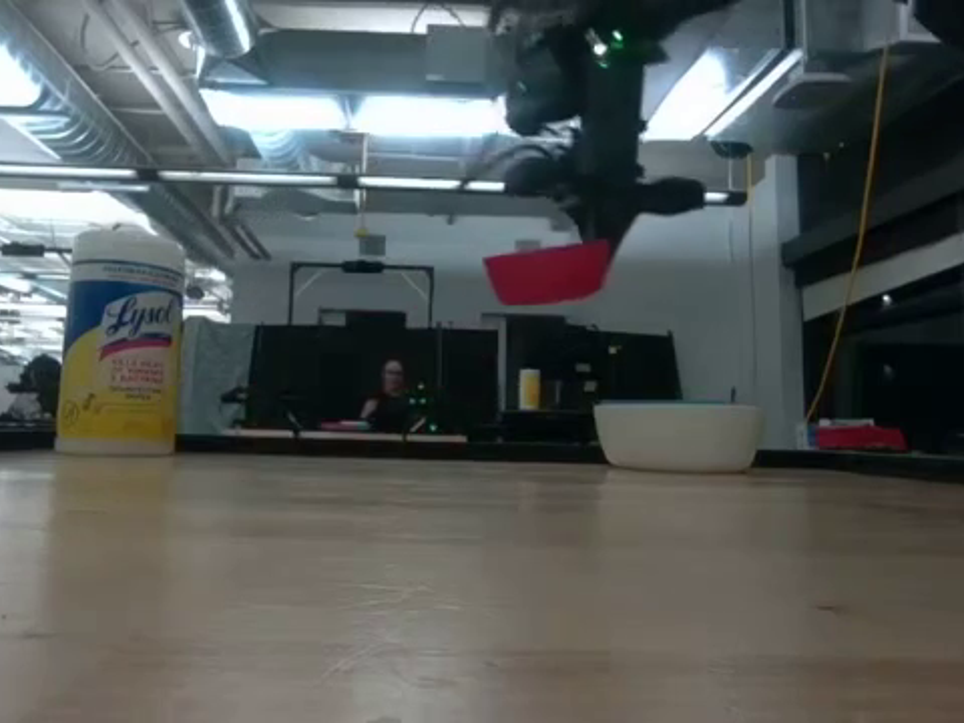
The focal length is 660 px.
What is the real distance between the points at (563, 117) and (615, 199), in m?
0.10
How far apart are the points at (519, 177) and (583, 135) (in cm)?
8.3
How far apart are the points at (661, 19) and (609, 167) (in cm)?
14.2
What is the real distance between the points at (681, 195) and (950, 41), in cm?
21.1
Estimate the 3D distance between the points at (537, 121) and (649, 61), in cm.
11.5
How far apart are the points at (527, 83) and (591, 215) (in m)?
0.15
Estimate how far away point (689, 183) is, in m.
0.61
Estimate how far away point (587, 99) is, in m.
0.61
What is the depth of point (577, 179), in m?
0.61
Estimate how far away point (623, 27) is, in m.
0.60
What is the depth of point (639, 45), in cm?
58.8
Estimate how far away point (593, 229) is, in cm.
60.6
